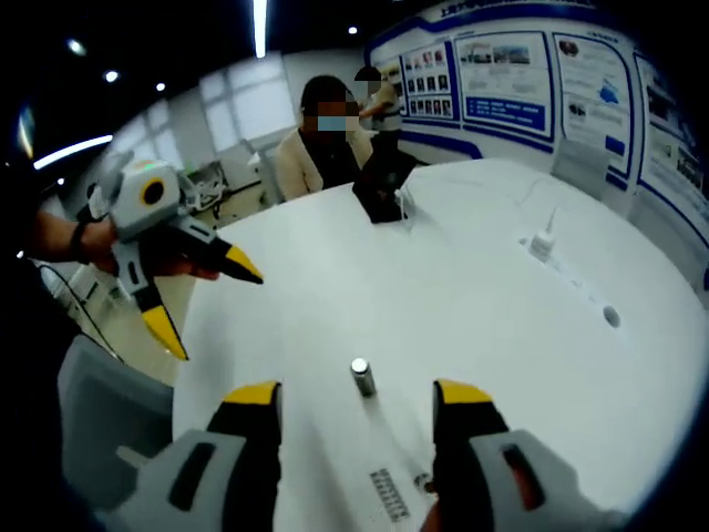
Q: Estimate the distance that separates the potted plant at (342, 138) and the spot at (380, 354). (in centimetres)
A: no potted plant in this image
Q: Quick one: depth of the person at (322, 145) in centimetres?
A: 74.1 cm
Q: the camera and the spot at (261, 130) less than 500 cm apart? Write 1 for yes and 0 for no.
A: 1
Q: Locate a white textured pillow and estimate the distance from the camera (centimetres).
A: not in the image
